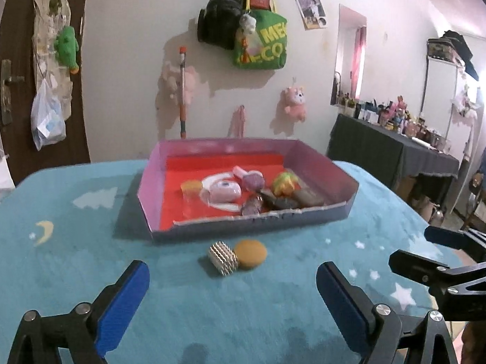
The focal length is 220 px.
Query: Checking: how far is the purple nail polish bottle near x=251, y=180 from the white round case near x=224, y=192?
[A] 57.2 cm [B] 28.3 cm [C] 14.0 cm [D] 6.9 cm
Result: [D] 6.9 cm
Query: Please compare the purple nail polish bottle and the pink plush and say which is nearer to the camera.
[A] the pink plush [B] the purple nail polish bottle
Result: [B] the purple nail polish bottle
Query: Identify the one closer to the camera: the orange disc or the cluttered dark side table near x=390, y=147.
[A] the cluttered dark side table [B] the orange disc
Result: [B] the orange disc
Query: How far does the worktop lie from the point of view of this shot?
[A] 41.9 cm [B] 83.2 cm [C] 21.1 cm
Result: [C] 21.1 cm
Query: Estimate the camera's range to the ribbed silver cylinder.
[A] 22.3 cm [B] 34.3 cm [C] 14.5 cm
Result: [A] 22.3 cm
